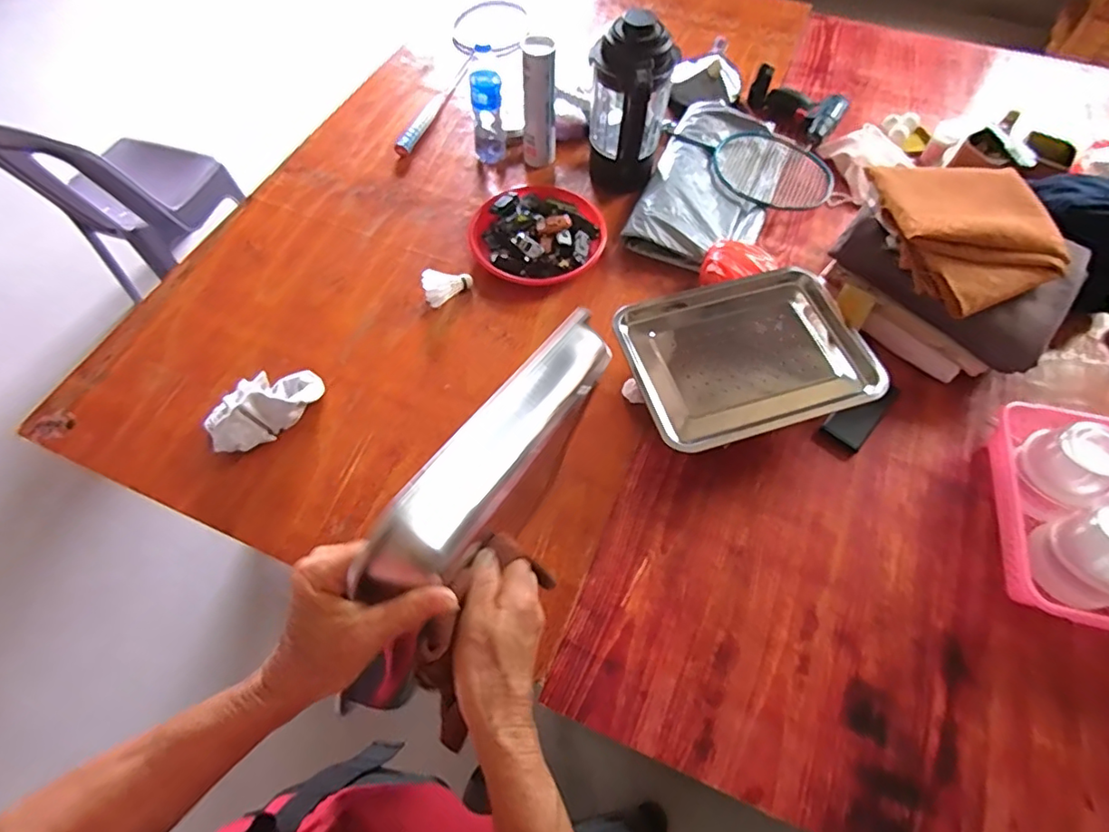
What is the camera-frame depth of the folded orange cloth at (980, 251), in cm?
85.1
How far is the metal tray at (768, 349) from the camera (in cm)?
84.8
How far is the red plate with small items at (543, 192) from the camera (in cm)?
105.1
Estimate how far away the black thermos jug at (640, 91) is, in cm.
104.3
